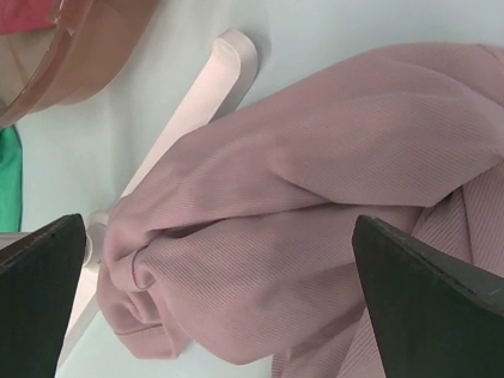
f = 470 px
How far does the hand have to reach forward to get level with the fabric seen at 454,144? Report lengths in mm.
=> That'd be 54 millimetres.
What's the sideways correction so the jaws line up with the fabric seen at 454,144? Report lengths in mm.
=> 102 millimetres to the right to line up with the fabric seen at 454,144.
